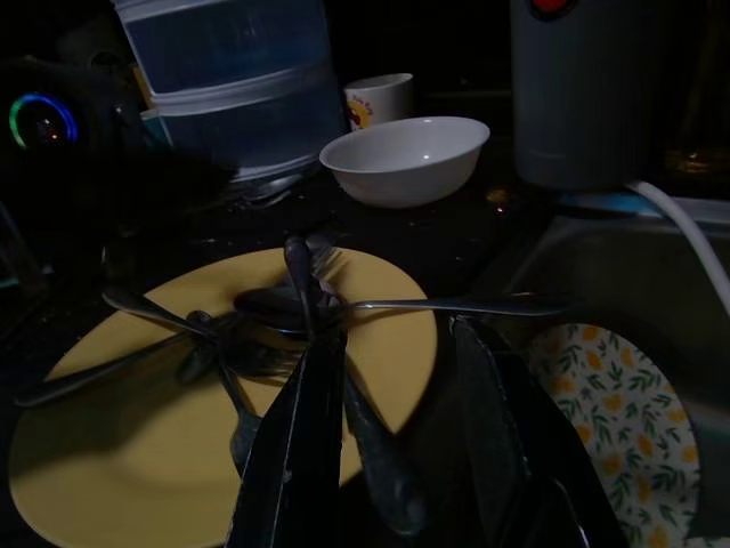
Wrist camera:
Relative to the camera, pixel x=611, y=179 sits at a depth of 37.7 cm.
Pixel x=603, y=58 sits 32.9 cm from the camera.
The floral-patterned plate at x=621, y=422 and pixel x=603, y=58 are 28.7 cm apart.
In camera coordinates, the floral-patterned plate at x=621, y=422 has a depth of 37.4 cm.
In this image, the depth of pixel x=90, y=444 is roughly 21.8 cm.
